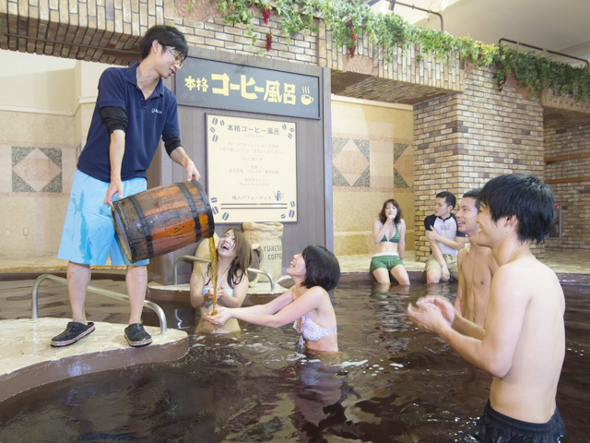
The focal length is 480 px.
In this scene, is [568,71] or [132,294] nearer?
[132,294]

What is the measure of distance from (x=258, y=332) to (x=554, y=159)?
11.7 meters

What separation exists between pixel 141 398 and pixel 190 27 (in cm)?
479

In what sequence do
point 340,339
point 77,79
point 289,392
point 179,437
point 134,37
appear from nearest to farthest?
point 179,437 → point 289,392 → point 340,339 → point 134,37 → point 77,79

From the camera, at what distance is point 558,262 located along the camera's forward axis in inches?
345

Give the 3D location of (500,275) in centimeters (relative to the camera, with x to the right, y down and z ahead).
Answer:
(72, 19, 167)

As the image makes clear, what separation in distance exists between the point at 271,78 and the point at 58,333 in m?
4.44

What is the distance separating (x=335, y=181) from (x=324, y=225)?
13.4 ft

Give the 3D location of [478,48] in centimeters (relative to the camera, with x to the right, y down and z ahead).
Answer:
(325, -306, 844)

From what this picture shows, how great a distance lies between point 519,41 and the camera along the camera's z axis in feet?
34.5

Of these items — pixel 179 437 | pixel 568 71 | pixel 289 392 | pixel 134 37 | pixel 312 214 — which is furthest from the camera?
pixel 568 71

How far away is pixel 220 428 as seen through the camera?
2.25 m

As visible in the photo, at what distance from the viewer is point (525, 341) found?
1651 mm

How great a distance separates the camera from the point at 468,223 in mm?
3627

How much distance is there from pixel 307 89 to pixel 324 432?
5.39 meters

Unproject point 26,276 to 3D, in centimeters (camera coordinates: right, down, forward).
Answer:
(-437, 89, 776)

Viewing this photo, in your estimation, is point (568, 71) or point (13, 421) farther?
point (568, 71)

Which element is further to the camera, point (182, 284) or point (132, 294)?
point (182, 284)

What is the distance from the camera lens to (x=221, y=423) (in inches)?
90.9

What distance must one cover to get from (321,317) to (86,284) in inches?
59.2

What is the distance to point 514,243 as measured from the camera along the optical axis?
1755mm

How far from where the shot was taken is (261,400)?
2.60 m

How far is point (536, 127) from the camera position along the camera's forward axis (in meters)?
9.50
